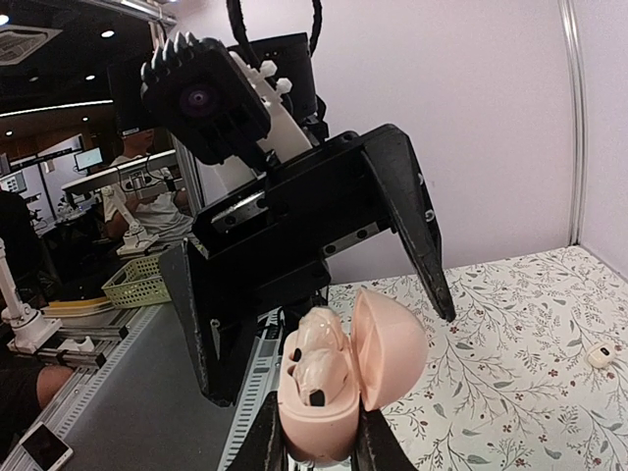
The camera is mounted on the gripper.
(1) Estimate depth: the point at (162, 233).
Solution: about 1464 mm
(2) How far away does the point at (396, 257) sit from the point where this was shot?
Solution: about 844 mm
(3) Say whether the point at (566, 287) sits closer to the lens than the case at (329, 417) does. (Y/N)
Solution: N
(4) Distance to the point at (74, 26) exceeds distance to the point at (453, 165) by how much?
Solution: about 1656 mm
(5) distance camera the point at (33, 264)
Solution: about 2015 mm
(6) Range to the point at (148, 127)?
Solution: about 842 mm
